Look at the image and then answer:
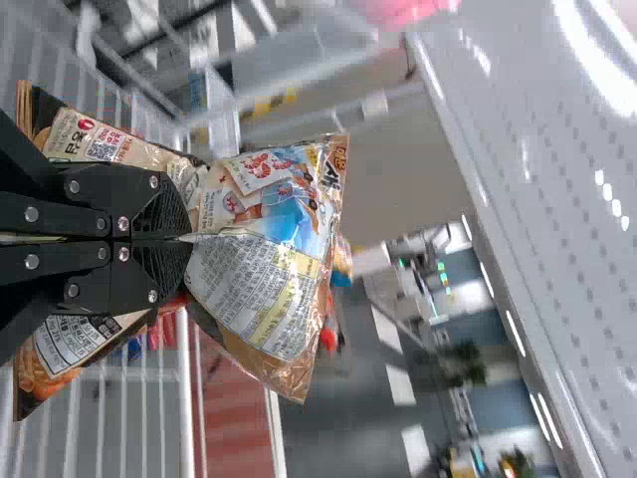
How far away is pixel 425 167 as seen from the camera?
1.778m

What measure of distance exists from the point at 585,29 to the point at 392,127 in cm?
138.0

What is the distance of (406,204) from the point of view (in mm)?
2031

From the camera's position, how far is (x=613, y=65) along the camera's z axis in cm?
37.3

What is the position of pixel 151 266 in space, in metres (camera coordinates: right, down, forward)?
(-0.067, 0.012, 0.153)

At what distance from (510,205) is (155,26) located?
2775 millimetres

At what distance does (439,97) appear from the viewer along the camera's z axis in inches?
16.86

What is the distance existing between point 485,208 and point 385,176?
1453 millimetres

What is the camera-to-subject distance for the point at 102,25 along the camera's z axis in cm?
196.6

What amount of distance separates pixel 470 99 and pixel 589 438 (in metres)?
0.323

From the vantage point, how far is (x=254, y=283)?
0.178m

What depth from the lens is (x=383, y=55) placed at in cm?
194.8

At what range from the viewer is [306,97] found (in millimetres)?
2049

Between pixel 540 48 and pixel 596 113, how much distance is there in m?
0.098

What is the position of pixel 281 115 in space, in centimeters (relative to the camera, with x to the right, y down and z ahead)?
(-22.0, -64.4, 207.0)

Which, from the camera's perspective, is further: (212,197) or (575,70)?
(575,70)

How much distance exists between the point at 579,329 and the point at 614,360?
3.0 centimetres

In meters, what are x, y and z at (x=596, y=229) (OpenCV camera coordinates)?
(0.229, -0.006, 0.325)

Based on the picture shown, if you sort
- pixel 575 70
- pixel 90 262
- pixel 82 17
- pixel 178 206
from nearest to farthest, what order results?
1. pixel 90 262
2. pixel 178 206
3. pixel 575 70
4. pixel 82 17

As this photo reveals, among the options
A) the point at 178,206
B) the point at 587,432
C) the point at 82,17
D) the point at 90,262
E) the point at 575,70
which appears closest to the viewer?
the point at 90,262

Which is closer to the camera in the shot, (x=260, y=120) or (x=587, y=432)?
(x=587, y=432)

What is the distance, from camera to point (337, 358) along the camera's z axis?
143.8 centimetres

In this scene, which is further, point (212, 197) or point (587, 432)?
point (587, 432)
